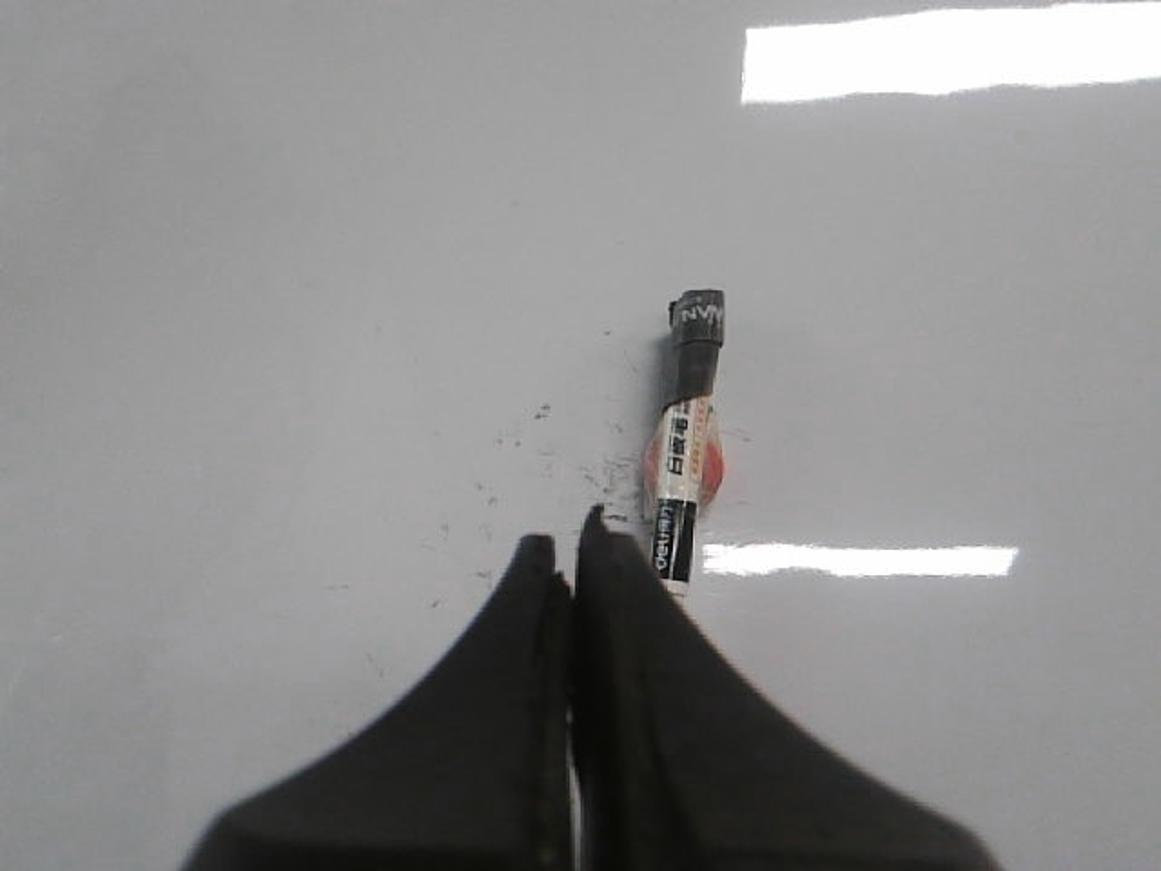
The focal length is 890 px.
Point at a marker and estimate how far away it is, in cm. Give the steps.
Location: (682, 458)
Edges: (683, 294), (683, 594)
Size in pixels = 594 − 294 = 300 px
Real size ≈ 10.9 cm
Distance from the camera = focal length × real size ÷ size in pixels = 890 × 10.9 ÷ 300 = 32.3 cm
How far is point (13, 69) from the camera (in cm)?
42.0
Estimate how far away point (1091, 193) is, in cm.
35.4
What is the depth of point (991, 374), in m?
0.34
